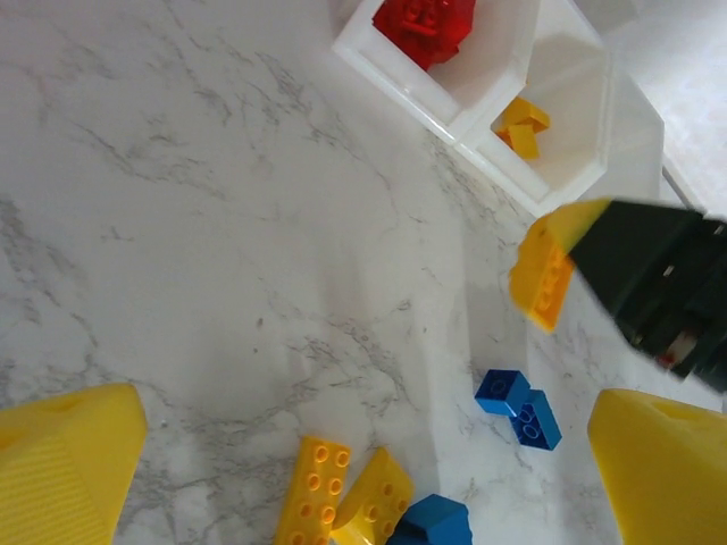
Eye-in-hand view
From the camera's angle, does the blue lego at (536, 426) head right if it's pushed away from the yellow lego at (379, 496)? Yes.
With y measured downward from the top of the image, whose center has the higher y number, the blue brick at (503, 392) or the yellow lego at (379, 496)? The yellow lego.
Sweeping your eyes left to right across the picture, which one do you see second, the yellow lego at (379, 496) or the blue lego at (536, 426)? The blue lego.
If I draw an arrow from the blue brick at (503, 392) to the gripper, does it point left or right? Left.
